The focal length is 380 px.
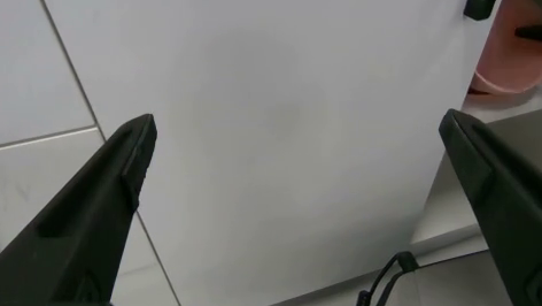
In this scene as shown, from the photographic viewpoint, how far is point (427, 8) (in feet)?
1.075

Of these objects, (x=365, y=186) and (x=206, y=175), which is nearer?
(x=206, y=175)

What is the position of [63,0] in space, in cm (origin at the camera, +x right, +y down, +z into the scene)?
(-12.9, -9.5, 23.4)

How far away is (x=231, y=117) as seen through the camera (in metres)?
0.336

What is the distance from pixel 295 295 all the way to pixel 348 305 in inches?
5.91

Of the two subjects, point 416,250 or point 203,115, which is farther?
point 416,250

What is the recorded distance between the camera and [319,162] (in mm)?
415

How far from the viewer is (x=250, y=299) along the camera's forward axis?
570 millimetres

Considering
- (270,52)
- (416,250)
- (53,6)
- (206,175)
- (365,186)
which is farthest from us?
(416,250)

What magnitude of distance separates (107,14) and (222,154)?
0.519ft

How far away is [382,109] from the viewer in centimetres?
39.5

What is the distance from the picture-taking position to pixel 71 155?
310 millimetres

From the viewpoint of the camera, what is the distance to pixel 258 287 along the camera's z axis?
0.551 m

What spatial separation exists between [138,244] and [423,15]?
14.15 inches

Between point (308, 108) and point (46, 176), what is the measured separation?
0.235 metres

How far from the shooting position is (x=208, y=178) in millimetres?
375

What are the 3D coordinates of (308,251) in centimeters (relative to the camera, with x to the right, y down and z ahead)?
(5.3, 13.8, 53.1)

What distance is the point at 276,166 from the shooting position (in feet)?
1.299

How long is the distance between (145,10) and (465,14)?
0.924 ft

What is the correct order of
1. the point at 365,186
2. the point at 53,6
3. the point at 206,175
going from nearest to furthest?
the point at 53,6 < the point at 206,175 < the point at 365,186

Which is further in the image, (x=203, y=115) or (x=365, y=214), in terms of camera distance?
(x=365, y=214)

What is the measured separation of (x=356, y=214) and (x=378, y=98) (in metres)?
0.191

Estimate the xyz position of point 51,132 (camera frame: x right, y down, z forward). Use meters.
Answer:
(-0.169, -0.015, 0.291)
